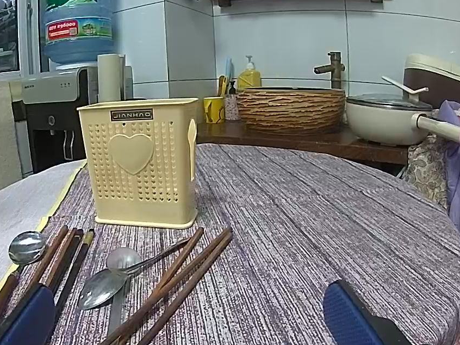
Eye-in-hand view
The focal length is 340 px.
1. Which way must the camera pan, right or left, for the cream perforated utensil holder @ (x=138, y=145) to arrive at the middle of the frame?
Left
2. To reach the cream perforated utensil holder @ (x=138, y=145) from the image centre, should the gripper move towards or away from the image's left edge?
Towards
